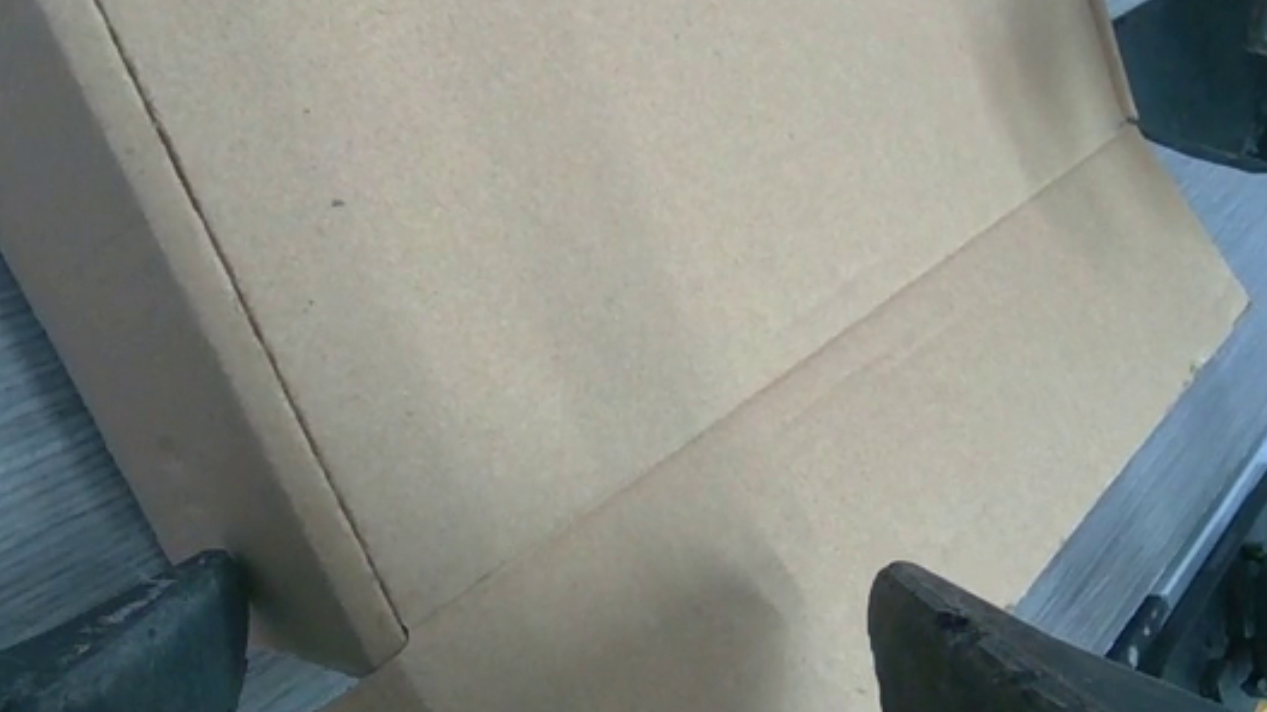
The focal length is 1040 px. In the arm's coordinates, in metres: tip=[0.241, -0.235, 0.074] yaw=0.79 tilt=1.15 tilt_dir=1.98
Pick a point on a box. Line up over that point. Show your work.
Box: at (604, 241)
Spot straight below the gripper: (554, 575)
Gap right in the picture ≈ 0.006 m
Gap up in the picture ≈ 0.049 m
Picture right, in the arm's axes = (cos(yaw), sin(yaw)) = (cos(0.79), sin(0.79)) = (0.704, 0.710)
Picture up, in the arm's axes = (-sin(yaw), cos(yaw)) = (-0.710, 0.704)
Move = gap right × picture right + gap up × picture up = 0.006 × (0.704, 0.710) + 0.049 × (-0.710, 0.704) = (-0.031, 0.039) m
Target = tip + move = (0.241, -0.235) + (-0.031, 0.039) = (0.210, -0.196) m
Distance to move = √((-0.031)² + 0.039²) = 0.050 m
Lined up before moving (within 0.02 m)? 0.050 ≥ 0.02, so no
